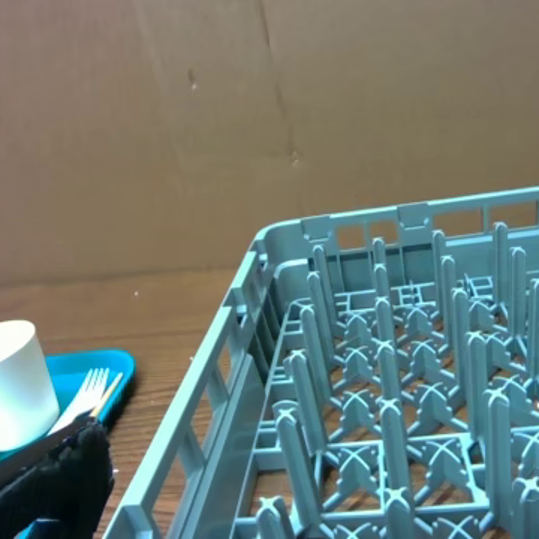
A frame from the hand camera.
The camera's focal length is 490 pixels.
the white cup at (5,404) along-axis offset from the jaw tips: 21.0 cm
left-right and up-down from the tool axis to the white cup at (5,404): 24.9 cm to the left / 17.1 cm down
